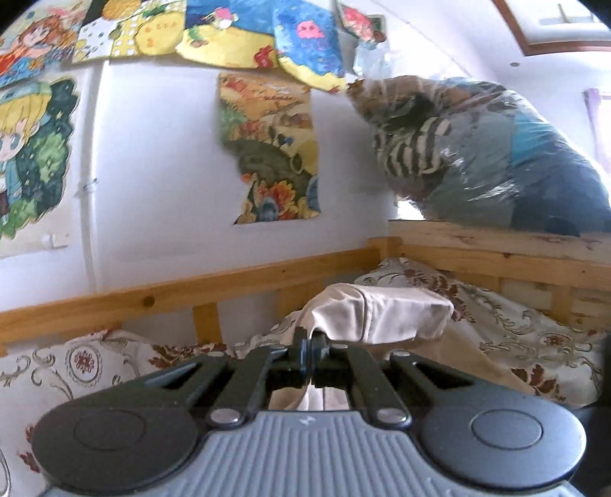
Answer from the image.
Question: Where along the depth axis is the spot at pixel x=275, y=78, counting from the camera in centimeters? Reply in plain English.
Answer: From where the picture was taken, the spot at pixel x=275, y=78 is about 61.1 cm away.

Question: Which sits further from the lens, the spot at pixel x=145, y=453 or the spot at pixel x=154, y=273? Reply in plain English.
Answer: Between the spot at pixel x=154, y=273 and the spot at pixel x=145, y=453, the more distant from the lens is the spot at pixel x=154, y=273.

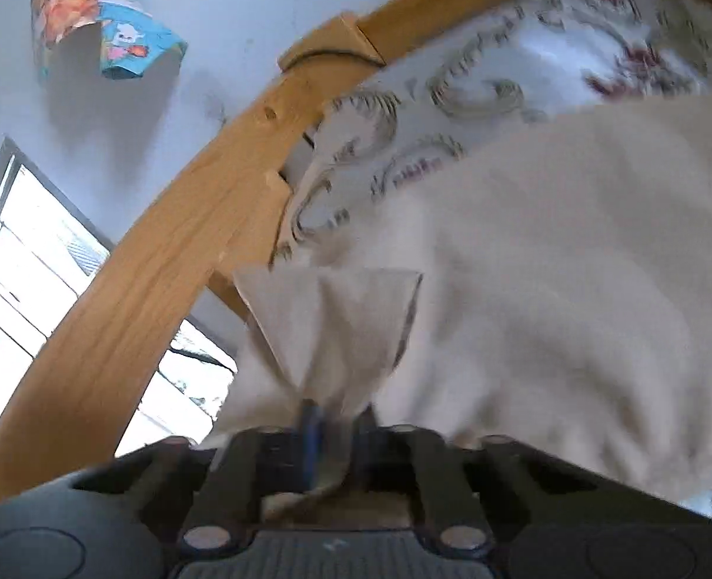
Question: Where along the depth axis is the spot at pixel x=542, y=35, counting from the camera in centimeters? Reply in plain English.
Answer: From where the picture was taken, the spot at pixel x=542, y=35 is about 27.5 cm away.

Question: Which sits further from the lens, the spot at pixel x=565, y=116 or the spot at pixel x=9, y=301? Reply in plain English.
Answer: Between the spot at pixel x=9, y=301 and the spot at pixel x=565, y=116, the more distant from the lens is the spot at pixel x=9, y=301.

